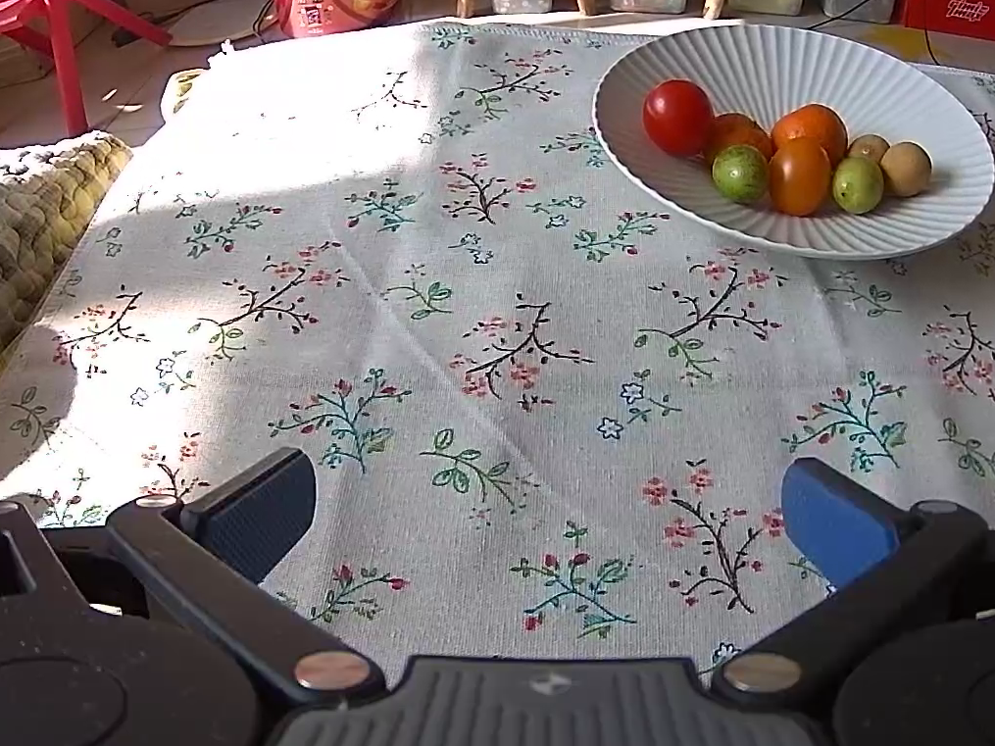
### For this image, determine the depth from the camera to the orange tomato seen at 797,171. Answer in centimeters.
32.2 cm

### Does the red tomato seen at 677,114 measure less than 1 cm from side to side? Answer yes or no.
no

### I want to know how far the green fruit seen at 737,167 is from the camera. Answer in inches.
12.6 in

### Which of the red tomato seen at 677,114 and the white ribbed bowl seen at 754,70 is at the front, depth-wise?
the red tomato

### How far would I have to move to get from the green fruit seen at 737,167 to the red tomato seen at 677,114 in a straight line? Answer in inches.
1.6 in

